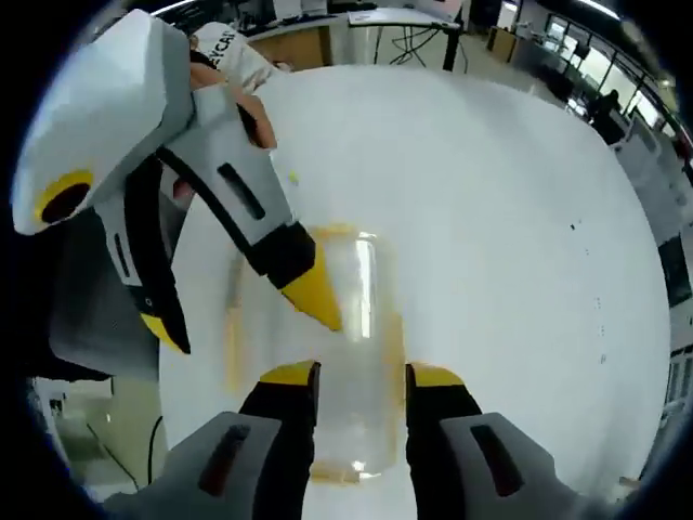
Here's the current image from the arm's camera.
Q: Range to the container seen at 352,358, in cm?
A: 19.3 cm
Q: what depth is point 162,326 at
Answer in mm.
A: 105 mm
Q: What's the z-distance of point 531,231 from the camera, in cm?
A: 22.9 cm
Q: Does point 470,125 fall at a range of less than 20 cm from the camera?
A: no
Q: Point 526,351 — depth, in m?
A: 0.179 m
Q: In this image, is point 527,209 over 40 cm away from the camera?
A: no
